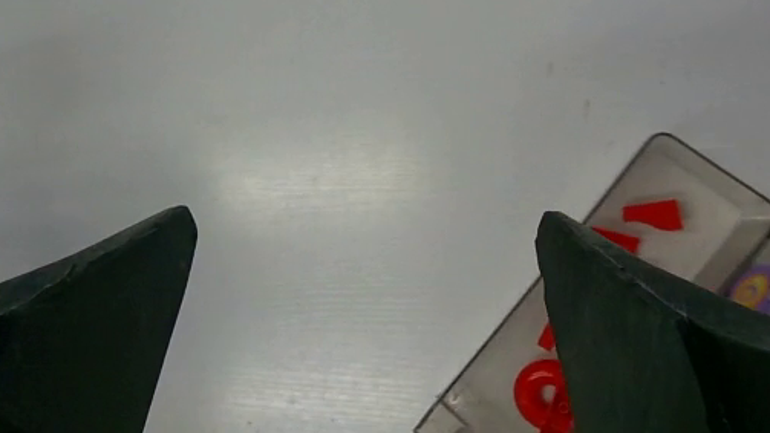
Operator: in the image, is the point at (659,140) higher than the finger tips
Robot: Yes
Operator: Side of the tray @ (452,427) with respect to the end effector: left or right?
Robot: Right
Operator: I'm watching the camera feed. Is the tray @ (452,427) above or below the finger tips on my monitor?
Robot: Below
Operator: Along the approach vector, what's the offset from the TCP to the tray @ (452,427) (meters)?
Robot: 0.033m
